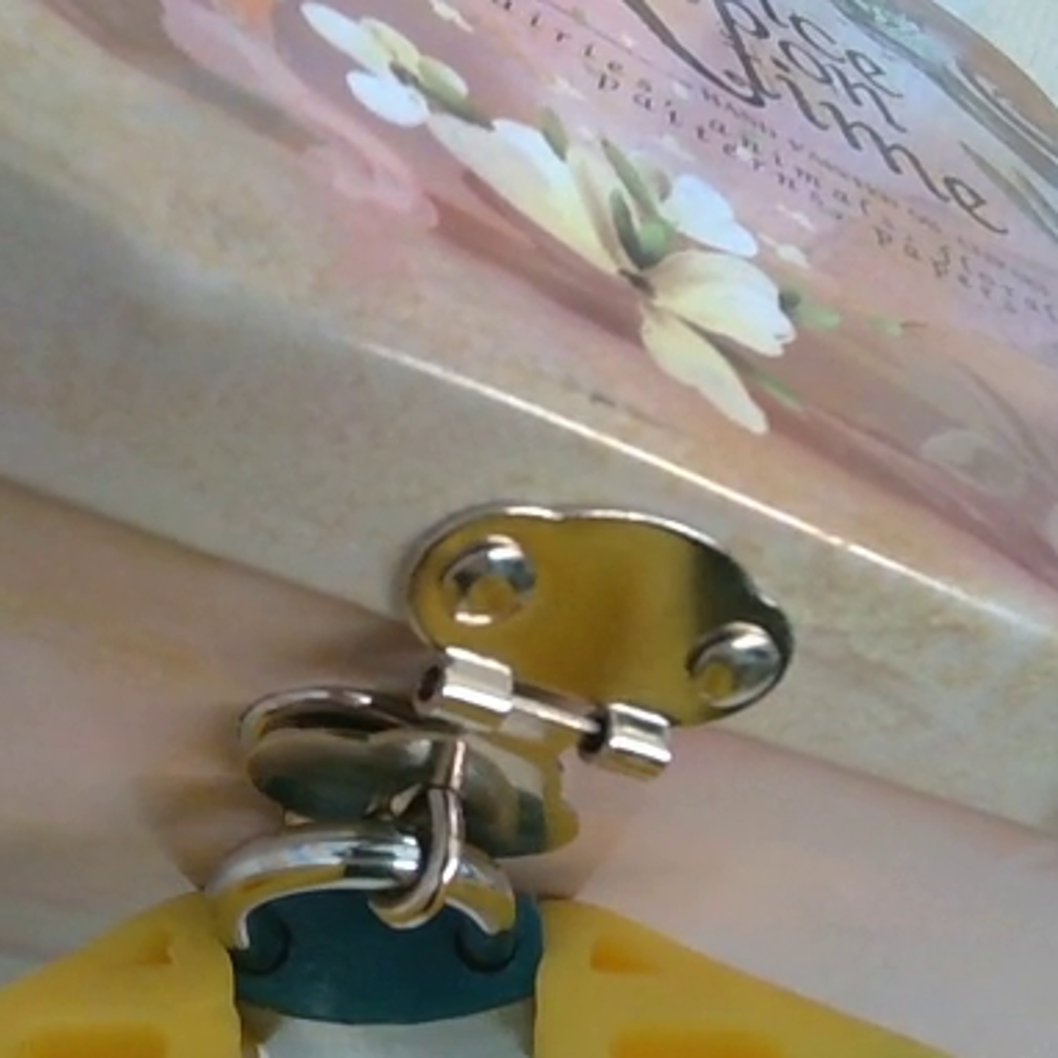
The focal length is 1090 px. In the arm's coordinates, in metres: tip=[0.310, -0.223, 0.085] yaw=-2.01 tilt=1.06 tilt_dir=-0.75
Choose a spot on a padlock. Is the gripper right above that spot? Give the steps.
Padlock: pixel (386, 965)
Where the gripper would land: (392, 969)
Offset right in the picture ≈ -0.006 m
Offset up in the picture ≈ -0.002 m
Picture right, in the arm's axes = (cos(yaw), sin(yaw)) = (cos(-2.01), sin(-2.01)) = (-0.425, -0.905)
Picture up, in the arm's axes = (-sin(yaw), cos(yaw)) = (0.905, -0.425)
Move = offset right · picture right + offset up · picture up = -0.006 · (-0.425, -0.905) + (-0.002) · (0.905, -0.425) = (0.001, 0.006) m
Target = tip + move = (0.310, -0.223) + (0.001, 0.006) = (0.311, -0.217) m
Distance to move = √(0.001² + 0.006²) = 0.006 m
Lined up (within 0.02 m)? 0.006 < 0.02, so yes
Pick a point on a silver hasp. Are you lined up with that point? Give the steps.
Silver hasp: pixel (599, 616)
Where the gripper would land: (392, 969)
Offset right in the picture ≈ -0.009 m (as if seen from straight overhead; perspective puts the point's pixel right of the landing spot)
Offset up in the picture ≈ 0.014 m
Picture right, in the arm's axes = (cos(yaw), sin(yaw)) = (cos(-2.01), sin(-2.01)) = (-0.425, -0.905)
Picture up, in the arm's axes = (-sin(yaw), cos(yaw)) = (0.905, -0.425)
Move = offset right · picture right + offset up · picture up = -0.009 · (-0.425, -0.905) + 0.014 · (0.905, -0.425) = (0.016, 0.002) m
Target = tip + move = (0.310, -0.223) + (0.016, 0.002) = (0.326, -0.221) m
Distance to move = √(0.016² + 0.002²) = 0.016 m
Lined up (within 0.02 m)? 0.016 < 0.02, so yes
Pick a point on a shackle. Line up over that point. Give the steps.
Shackle: pixel (344, 865)
Where the gripper would land: (392, 969)
Offset right in the picture ≈ -0.014 m
Offset up in the picture ≈ 0.003 m
Picture right, in the arm's axes = (cos(yaw), sin(yaw)) = (cos(-2.01), sin(-2.01)) = (-0.425, -0.905)
Picture up, in the arm's axes = (-sin(yaw), cos(yaw)) = (0.905, -0.425)
Move = offset right · picture right + offset up · picture up = -0.014 · (-0.425, -0.905) + 0.003 · (0.905, -0.425) = (0.009, 0.011) m
Target = tip + move = (0.310, -0.223) + (0.009, 0.011) = (0.319, -0.212) m
Distance to move = √(0.009² + 0.011²) = 0.014 m
Already lined up (within 0.02 m)? 0.014 < 0.02, so yes
